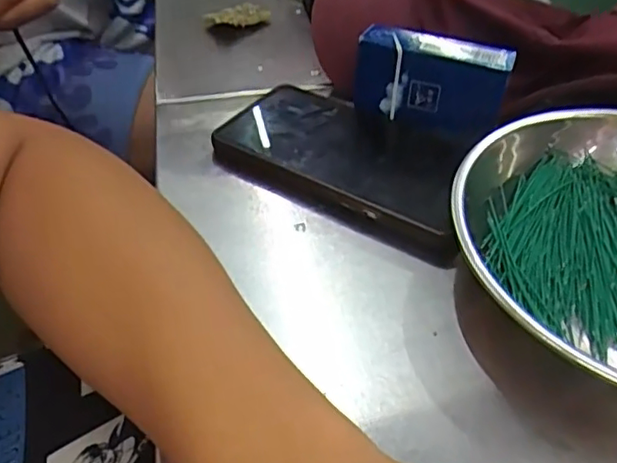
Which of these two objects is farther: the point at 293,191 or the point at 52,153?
the point at 293,191

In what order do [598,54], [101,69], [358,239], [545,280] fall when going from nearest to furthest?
[545,280] < [358,239] < [598,54] < [101,69]

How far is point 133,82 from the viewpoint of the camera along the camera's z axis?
705mm

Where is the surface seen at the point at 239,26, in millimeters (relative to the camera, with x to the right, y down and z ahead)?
(-55, -164, 489)

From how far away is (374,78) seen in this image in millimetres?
379

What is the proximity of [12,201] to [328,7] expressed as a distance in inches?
10.50

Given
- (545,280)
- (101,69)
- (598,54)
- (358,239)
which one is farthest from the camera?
(101,69)

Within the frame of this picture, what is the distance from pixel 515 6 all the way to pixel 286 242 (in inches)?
10.76

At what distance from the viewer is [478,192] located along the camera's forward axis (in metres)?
0.329

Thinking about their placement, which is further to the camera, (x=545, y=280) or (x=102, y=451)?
(x=102, y=451)

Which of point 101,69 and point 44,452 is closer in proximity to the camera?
point 44,452

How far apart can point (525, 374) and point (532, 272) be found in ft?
0.165

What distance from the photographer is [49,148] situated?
0.297 m

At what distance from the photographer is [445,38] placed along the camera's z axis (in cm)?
36.0

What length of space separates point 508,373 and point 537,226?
0.076 metres

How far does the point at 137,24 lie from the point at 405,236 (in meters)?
0.723

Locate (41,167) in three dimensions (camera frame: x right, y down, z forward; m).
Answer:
(-0.126, -0.030, 0.287)

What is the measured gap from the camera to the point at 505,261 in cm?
29.8

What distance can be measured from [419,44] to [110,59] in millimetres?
474

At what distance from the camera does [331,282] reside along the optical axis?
301 mm

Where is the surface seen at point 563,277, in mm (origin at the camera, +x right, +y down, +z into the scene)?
(123, 22, 293)

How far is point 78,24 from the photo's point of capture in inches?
29.60

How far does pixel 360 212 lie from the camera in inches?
12.85
